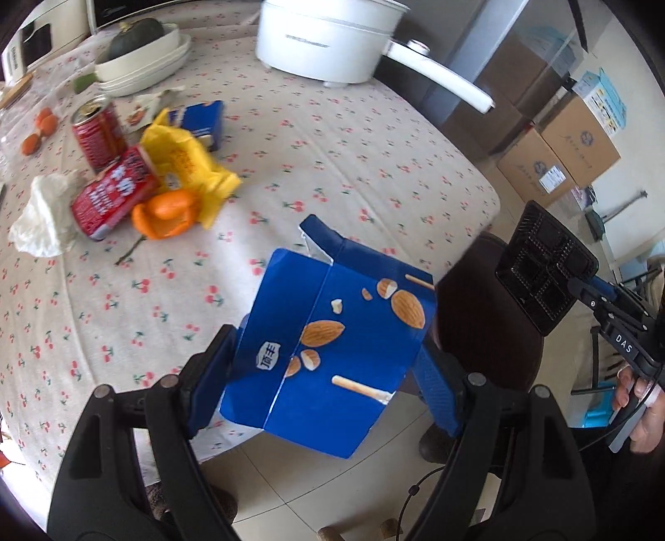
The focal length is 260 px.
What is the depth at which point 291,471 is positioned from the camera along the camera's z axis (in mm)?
377

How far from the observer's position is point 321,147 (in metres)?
0.261

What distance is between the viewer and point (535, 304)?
0.212 metres

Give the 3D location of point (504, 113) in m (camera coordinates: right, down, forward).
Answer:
(0.604, -0.488, 0.572)

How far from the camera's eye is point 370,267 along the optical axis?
0.103 meters

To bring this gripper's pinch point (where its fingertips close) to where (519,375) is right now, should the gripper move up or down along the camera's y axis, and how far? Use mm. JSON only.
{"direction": "down", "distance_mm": 140}

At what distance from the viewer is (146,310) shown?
0.541 ft

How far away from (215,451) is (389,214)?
0.289 meters

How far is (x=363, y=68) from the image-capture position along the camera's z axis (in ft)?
1.051

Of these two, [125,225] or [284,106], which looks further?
[284,106]

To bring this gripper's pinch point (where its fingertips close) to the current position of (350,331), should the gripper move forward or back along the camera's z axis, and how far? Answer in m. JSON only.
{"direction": "back", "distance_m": 0.035}

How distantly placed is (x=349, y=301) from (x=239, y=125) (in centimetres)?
25.2

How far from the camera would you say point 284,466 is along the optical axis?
379mm

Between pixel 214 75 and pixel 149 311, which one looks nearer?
pixel 149 311

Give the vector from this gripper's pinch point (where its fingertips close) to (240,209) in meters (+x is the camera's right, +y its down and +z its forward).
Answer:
(-0.067, -0.079, 0.072)

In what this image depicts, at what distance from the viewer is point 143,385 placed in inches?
5.56

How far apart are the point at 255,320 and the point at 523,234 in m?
0.288

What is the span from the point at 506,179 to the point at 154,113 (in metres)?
1.304

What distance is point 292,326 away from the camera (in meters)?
0.096

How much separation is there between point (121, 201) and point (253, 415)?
0.180 metres

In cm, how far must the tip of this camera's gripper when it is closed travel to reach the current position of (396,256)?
11.8

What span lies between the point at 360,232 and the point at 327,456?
45.5cm

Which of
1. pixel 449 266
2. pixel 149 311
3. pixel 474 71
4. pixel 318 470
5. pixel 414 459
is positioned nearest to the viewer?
pixel 149 311

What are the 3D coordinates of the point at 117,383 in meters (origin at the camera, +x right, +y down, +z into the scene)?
(-0.159, 0.094, 0.134)

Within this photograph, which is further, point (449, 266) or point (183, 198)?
point (449, 266)

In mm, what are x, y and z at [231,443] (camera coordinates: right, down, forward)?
(-86, 172, 187)

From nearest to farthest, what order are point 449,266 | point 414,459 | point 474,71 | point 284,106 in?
point 449,266
point 284,106
point 474,71
point 414,459
